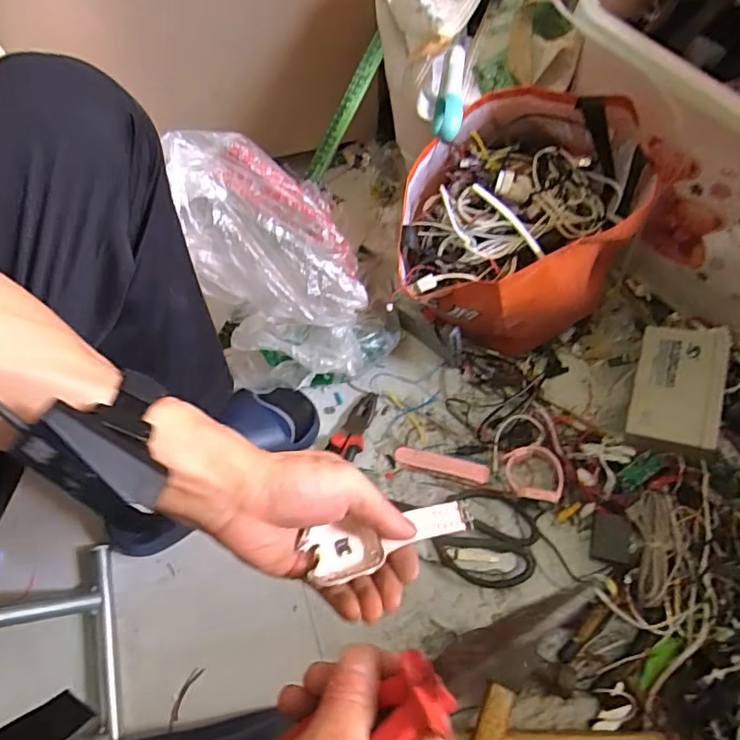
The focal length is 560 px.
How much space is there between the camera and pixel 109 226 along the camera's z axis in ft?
1.194

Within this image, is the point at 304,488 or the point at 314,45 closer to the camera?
the point at 304,488

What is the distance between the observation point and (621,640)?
0.627m

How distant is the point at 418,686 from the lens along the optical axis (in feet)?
0.821

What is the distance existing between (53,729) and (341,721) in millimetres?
279

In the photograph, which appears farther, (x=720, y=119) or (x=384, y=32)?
(x=384, y=32)

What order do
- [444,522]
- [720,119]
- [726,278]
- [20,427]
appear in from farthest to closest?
[726,278], [720,119], [444,522], [20,427]

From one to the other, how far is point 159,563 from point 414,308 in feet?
1.443

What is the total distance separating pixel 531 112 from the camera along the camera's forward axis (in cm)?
62.7

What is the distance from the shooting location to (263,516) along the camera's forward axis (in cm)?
33.5

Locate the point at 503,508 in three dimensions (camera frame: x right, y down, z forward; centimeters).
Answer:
(16.3, 17.0, 68.4)

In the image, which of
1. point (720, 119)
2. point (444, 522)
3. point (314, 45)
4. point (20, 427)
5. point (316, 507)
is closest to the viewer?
point (20, 427)

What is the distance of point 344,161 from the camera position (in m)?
0.902

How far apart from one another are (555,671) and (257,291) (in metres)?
0.516

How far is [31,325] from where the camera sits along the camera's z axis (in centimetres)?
29.5

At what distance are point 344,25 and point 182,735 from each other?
82.8 centimetres

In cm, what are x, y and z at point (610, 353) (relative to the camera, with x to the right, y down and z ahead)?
(33.2, -2.3, 77.1)

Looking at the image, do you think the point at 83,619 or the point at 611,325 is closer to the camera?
the point at 83,619

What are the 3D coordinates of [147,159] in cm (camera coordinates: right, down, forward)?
(-15.5, -14.7, 38.9)

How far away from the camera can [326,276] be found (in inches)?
21.93

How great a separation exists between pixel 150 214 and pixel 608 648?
0.643m

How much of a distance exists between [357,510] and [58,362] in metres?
0.191

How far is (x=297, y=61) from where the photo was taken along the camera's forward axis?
0.777 meters
